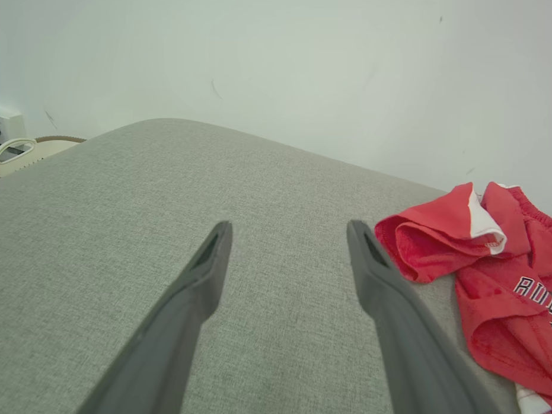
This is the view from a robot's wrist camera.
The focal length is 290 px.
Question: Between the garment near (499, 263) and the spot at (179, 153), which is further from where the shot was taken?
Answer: The spot at (179, 153)

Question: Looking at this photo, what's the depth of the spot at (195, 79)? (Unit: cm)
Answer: 59.8 cm

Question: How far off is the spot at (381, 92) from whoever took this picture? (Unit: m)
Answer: 0.535 m

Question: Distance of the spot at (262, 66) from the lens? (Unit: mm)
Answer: 559 mm

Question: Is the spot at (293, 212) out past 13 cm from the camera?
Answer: Yes

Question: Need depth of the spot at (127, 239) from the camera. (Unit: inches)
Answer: 9.0 in

